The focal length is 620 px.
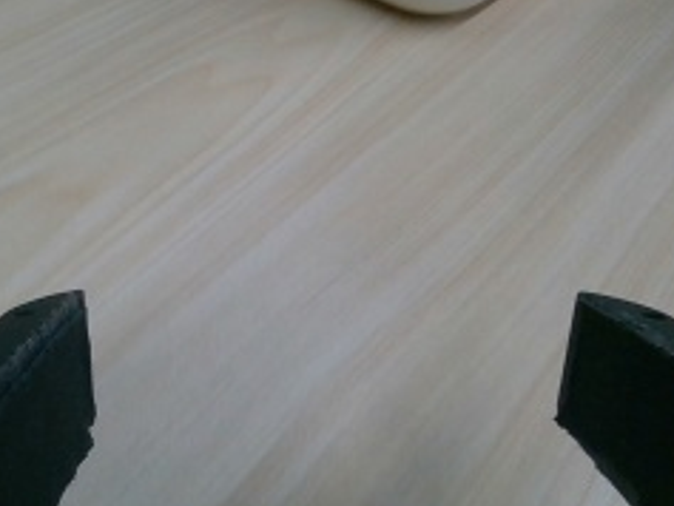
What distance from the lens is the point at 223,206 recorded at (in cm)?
18.9

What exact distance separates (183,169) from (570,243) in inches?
4.81

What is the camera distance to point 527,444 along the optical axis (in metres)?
0.155

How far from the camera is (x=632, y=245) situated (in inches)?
7.81

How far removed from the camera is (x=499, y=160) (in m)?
0.215

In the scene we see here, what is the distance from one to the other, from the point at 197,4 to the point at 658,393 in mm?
230

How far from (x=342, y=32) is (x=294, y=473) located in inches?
6.93

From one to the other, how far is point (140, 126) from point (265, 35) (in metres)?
0.068

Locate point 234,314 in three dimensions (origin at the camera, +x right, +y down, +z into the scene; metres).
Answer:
(-0.028, 0.017, 0.167)

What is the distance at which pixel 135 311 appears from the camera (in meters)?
0.163

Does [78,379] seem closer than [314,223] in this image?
Yes

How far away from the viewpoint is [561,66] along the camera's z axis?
250 mm

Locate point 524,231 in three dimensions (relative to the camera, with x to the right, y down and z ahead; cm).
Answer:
(5.7, -0.6, 19.7)

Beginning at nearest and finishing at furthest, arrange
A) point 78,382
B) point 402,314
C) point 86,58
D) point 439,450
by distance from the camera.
1. point 78,382
2. point 439,450
3. point 402,314
4. point 86,58

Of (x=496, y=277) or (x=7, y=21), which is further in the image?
(x=7, y=21)

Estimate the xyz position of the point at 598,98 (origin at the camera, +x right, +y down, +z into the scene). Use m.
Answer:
(0.096, -0.057, 0.241)

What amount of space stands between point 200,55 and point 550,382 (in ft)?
0.545

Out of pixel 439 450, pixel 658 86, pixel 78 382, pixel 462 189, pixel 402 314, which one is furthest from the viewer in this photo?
pixel 658 86

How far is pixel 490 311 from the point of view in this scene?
17.8 cm

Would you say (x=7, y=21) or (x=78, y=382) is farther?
(x=7, y=21)

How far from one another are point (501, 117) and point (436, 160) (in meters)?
0.035

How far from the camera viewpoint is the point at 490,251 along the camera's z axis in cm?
19.0

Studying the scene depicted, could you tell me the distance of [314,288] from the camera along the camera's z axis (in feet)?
0.573
